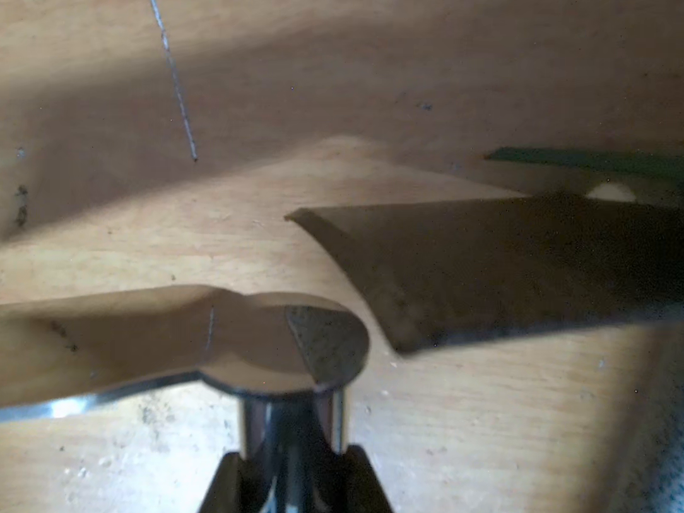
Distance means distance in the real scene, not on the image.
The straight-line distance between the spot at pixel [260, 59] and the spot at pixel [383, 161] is 47 millimeters.
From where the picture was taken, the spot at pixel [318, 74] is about 123 millimeters away.
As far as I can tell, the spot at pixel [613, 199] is 130 millimeters from the camera.
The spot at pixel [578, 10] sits 122 millimeters from the camera.
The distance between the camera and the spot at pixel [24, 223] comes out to 130 millimeters.
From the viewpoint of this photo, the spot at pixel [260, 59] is 122 millimeters away.
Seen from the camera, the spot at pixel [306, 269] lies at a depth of 134 millimeters.
